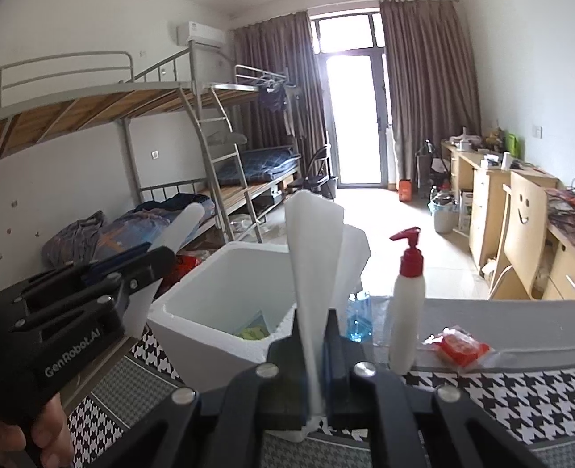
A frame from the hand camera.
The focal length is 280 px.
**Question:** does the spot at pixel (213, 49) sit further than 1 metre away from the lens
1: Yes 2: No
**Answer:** 1

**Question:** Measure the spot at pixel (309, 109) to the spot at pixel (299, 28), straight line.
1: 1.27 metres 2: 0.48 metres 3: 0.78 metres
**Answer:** 1

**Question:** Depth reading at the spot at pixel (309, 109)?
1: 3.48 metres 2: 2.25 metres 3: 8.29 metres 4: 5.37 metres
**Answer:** 1

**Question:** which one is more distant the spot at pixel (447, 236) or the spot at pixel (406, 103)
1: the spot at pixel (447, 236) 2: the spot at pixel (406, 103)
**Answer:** 2

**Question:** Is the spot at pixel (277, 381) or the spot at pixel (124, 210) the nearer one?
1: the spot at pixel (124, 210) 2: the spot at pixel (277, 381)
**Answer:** 2

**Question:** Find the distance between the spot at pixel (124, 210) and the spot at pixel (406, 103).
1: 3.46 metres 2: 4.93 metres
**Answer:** 1

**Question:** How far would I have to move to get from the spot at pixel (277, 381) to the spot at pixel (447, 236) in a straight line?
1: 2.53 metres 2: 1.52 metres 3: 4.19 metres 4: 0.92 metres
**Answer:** 1

